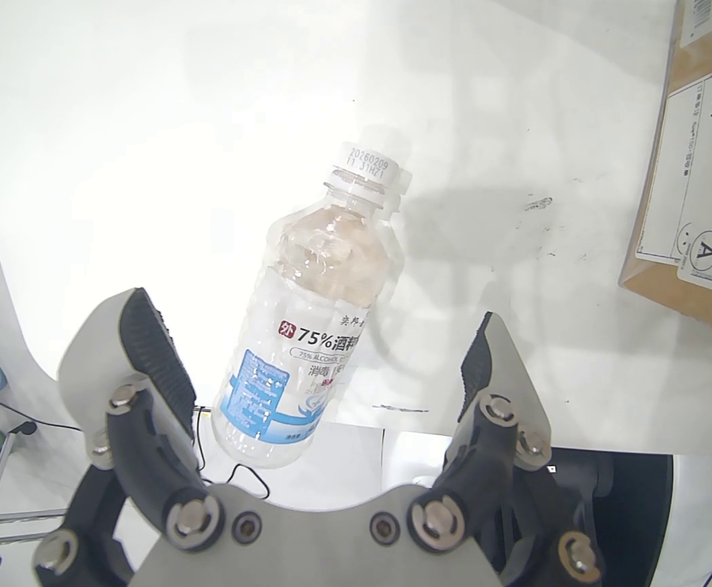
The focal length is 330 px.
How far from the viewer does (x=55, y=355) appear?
0.27 meters

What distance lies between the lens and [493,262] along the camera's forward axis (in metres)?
0.19

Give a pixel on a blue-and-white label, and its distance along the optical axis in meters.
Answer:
(310, 306), 0.145 meters

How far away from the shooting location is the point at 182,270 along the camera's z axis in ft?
0.73

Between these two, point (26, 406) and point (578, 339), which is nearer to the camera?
point (578, 339)

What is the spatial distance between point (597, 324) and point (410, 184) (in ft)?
0.42

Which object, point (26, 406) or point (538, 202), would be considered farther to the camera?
point (26, 406)

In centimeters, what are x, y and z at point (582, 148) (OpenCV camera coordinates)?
(11.0, -7.0, 16.4)

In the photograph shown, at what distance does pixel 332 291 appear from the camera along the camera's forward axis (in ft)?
0.48

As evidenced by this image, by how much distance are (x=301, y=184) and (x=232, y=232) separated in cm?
5.7

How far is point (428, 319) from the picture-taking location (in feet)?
0.67

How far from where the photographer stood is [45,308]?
254mm

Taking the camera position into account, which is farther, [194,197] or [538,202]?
[194,197]

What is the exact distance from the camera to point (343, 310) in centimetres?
15.0

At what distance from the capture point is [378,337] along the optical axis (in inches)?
8.34

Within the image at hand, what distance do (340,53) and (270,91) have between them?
4.3cm

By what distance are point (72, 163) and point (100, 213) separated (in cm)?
4.2

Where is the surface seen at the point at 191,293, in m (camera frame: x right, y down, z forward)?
(-0.120, 0.000, 0.225)
